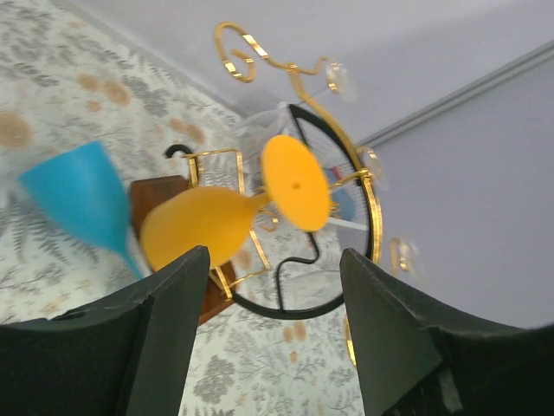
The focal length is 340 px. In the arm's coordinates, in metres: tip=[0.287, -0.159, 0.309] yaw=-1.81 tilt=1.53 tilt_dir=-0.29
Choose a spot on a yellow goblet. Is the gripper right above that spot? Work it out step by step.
Yellow goblet: pixel (212, 217)
Going straight down, the gripper lands at: (19, 357)
Gap right in the image ≈ 0.055 m
Gap up in the image ≈ 0.103 m
Image right, in the arm's axes = (cos(yaw), sin(yaw)) = (cos(-1.81), sin(-1.81)) = (-0.237, -0.972)
Image up, in the arm's axes = (-sin(yaw), cos(yaw)) = (0.972, -0.237)
Move = gap right * image right + gap up * image up = 0.055 * (-0.237, -0.972) + 0.103 * (0.972, -0.237) = (0.087, -0.078) m
Goal = tip + move = (0.287, -0.159) + (0.087, -0.078) = (0.374, -0.237) m
Distance to move = sqrt(0.087^2 + (-0.078)^2) = 0.117 m
Lined up (within 0.02 m)? 0.117 >= 0.02, so no
